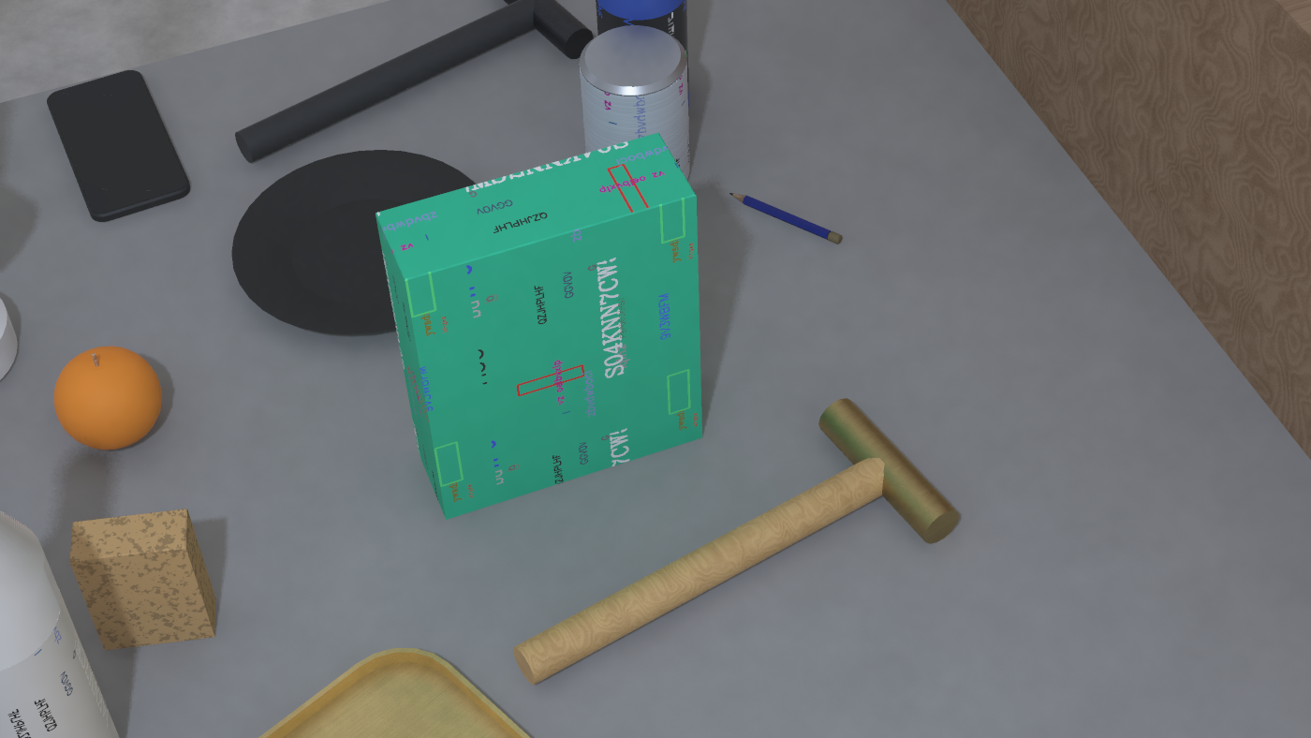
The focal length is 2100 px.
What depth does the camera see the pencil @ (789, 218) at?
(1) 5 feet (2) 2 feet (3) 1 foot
(1)

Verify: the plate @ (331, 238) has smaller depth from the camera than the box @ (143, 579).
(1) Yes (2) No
(2)

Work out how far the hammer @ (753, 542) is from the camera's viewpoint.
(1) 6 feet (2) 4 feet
(2)

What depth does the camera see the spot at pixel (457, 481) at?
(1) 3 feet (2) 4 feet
(2)

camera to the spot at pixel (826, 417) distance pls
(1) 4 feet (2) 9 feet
(1)

